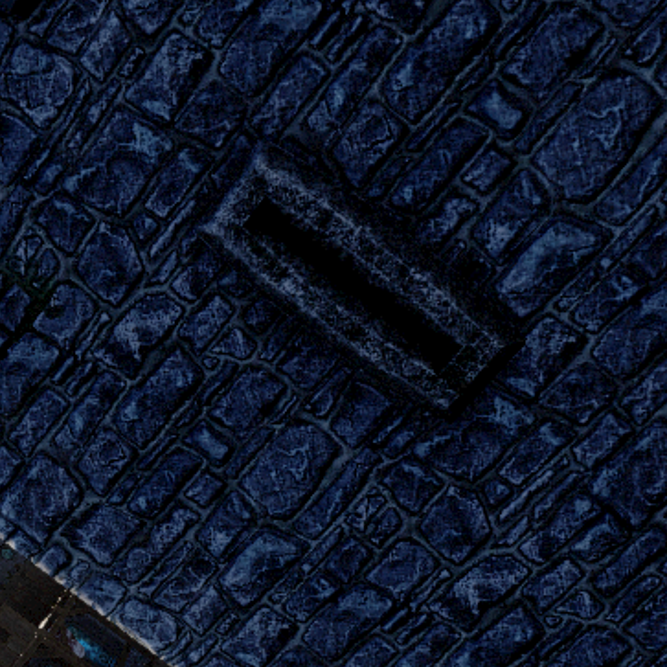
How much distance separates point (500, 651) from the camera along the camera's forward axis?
5575mm

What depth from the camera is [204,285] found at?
468cm

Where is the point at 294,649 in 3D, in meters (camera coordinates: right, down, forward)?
(-0.39, 2.81, 5.62)

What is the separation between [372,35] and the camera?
163 inches

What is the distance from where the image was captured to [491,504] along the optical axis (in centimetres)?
519

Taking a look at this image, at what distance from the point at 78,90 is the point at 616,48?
3.96 m

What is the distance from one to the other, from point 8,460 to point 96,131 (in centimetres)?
305

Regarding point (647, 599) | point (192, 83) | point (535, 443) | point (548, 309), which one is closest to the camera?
point (192, 83)

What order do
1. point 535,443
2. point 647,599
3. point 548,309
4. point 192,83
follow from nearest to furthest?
1. point 192,83
2. point 548,309
3. point 535,443
4. point 647,599

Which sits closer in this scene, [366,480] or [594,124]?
[594,124]

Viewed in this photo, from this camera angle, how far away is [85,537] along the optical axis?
17.5ft

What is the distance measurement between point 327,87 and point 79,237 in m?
2.32

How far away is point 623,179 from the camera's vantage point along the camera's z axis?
4443mm

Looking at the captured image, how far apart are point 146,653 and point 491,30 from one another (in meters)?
35.8

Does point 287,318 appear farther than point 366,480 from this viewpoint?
No

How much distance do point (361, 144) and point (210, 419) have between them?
2579 millimetres

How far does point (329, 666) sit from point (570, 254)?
414 cm

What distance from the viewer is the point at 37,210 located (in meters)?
4.51

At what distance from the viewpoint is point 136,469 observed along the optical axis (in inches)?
203

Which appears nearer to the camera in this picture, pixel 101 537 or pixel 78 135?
pixel 78 135

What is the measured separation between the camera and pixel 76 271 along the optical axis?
4.65 metres

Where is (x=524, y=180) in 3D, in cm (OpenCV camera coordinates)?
(139, -114, 445)

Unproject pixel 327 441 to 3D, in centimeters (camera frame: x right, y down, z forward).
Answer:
(-7, 88, 505)
